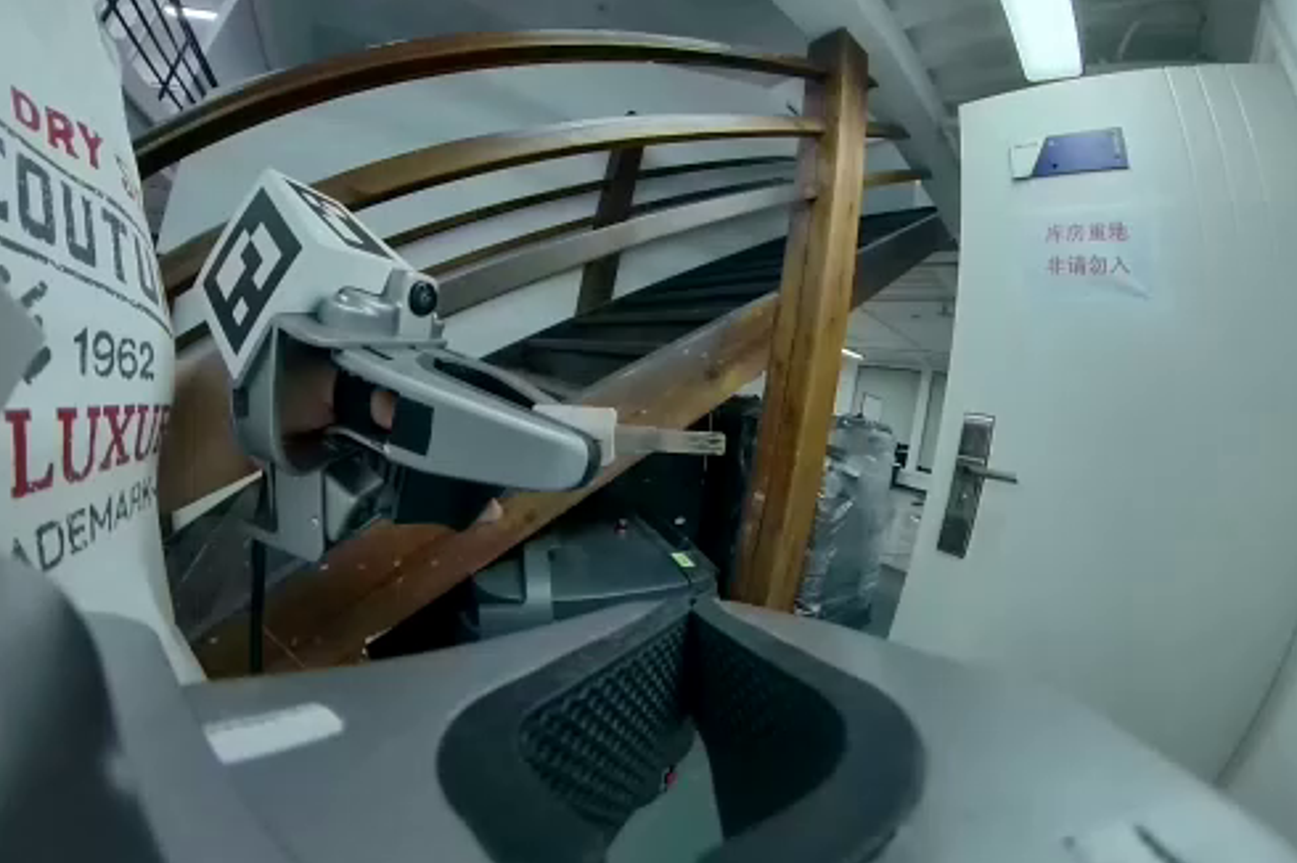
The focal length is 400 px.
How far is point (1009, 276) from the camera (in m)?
0.833
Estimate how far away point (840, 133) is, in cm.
105.8
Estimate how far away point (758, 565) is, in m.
1.174
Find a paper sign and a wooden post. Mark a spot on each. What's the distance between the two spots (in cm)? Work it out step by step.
Paper sign: pixel (1070, 250), depth ≈ 71.6 cm
Wooden post: pixel (790, 467), depth ≈ 112.9 cm
Difference in the image plane ≈ 82.2 cm
Depth difference = 112.9 - 71.6 = 41.3 cm
Straight-line distance = √(difference in the image plane² + depth difference²) = √(82.2² + 41.3²) = 92.0 cm
